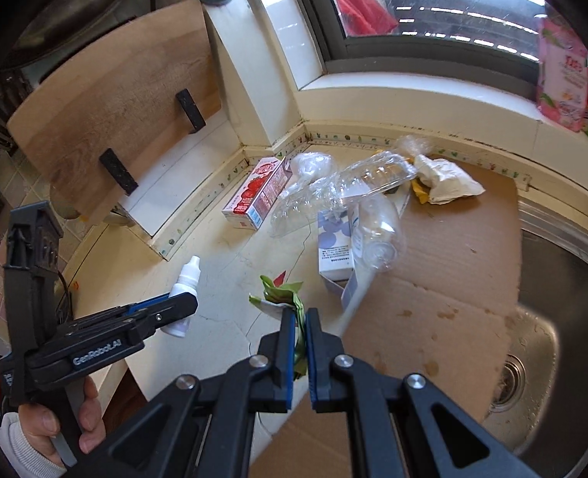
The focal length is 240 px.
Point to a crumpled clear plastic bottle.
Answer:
(348, 184)

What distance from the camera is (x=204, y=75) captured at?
11.62 inches

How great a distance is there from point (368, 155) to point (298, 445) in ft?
1.38

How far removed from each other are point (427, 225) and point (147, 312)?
289mm

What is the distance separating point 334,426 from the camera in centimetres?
15.3

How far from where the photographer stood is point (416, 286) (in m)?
0.21

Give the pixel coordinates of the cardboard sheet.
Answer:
(452, 277)

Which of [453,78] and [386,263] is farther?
[453,78]

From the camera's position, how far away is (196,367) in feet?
0.78

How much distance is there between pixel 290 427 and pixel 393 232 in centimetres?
20.3

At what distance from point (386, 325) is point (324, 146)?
35.5 centimetres

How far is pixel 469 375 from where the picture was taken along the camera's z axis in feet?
0.45

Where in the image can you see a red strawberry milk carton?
(260, 192)

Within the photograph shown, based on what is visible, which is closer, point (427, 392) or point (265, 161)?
point (427, 392)

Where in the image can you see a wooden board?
[117, 103]

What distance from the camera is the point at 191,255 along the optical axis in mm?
365

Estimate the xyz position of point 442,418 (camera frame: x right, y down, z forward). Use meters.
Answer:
(0.042, 0.050, 0.042)

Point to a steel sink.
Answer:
(560, 296)

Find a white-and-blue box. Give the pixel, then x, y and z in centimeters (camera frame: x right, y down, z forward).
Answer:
(333,254), at (4.0, 1.5, 23.5)

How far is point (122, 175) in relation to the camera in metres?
0.26

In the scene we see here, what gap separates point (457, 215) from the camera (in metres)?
0.24

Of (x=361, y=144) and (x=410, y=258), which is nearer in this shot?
(x=410, y=258)

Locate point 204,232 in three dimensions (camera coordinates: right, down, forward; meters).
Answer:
(-0.155, -0.013, 0.390)
